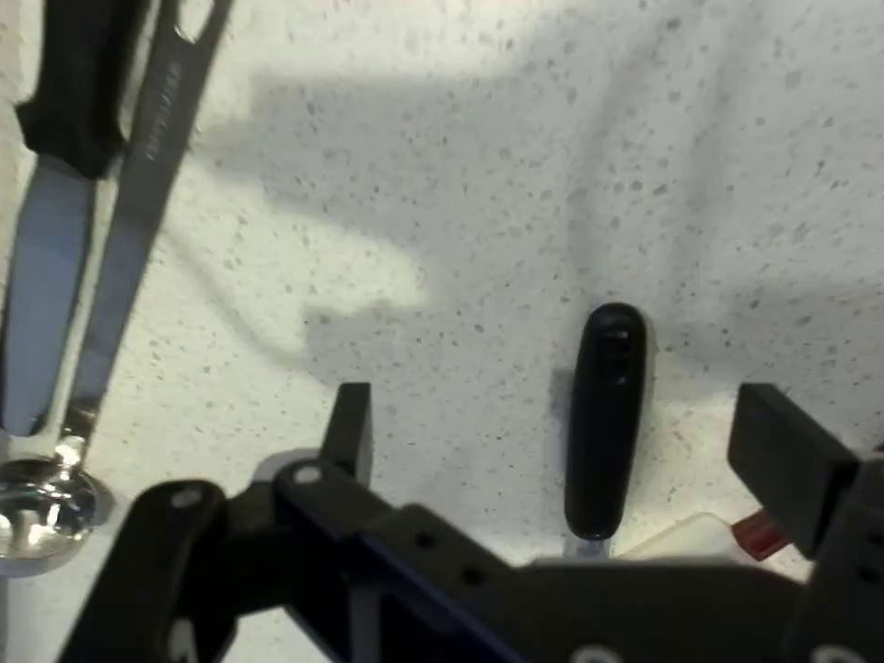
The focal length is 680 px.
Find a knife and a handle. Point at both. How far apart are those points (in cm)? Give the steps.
Knife: at (66, 113), depth ≈ 24.9 cm
Handle: at (610, 380), depth ≈ 25.8 cm
Gap in the image plane ≈ 22.6 cm
Depth gap = 25.8 - 24.9 = 0.9 cm
Straight-line distance = √(gap in the image plane² + depth gap²) = √(22.6² + 0.9²) = 22.6 cm
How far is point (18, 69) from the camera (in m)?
0.252
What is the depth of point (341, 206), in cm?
26.0
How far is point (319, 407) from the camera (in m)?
0.303
